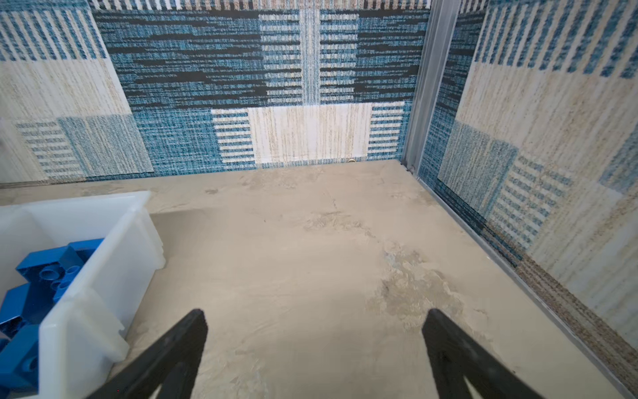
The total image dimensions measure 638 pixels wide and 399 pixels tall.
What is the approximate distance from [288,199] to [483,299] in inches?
10.84

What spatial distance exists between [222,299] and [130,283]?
0.271 feet

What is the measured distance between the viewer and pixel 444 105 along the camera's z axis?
41.1cm

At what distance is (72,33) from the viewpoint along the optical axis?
34.3 centimetres

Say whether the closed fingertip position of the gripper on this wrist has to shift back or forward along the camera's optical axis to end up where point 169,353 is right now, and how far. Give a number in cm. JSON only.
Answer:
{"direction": "back", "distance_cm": 2.2}

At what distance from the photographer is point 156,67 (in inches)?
14.90

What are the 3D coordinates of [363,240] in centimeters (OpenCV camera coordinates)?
(6.3, 5.4, 29.6)

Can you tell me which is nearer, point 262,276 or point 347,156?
point 262,276

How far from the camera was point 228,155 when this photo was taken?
0.467 metres

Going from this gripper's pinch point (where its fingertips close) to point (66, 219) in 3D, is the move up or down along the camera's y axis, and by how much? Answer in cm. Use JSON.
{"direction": "up", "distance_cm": 2.8}

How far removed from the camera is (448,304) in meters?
0.224

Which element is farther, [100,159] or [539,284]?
[100,159]

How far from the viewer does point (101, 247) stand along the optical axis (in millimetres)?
177

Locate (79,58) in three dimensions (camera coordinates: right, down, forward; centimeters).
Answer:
(-37.9, -20.7, 35.9)

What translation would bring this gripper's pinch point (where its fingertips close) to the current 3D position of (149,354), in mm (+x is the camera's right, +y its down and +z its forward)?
(-50, -5, -26)

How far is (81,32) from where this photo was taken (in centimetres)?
34.4

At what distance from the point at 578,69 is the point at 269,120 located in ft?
1.374

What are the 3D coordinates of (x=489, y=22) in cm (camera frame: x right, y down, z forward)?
(23.8, -22.3, 30.7)

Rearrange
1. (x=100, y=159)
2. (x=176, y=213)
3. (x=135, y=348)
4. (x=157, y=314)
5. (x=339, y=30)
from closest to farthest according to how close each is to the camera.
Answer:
1. (x=135, y=348)
2. (x=157, y=314)
3. (x=176, y=213)
4. (x=339, y=30)
5. (x=100, y=159)

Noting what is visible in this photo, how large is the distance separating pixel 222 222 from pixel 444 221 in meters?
0.322

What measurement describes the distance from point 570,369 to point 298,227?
0.924ft

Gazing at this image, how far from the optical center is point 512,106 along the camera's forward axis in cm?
28.7

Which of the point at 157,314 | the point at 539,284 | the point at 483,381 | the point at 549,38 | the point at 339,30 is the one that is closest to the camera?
the point at 483,381

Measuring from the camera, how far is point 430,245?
0.288 meters

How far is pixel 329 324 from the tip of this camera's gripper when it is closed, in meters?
0.131

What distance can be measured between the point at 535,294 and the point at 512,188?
0.407ft

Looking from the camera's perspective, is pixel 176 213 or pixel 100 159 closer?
pixel 176 213
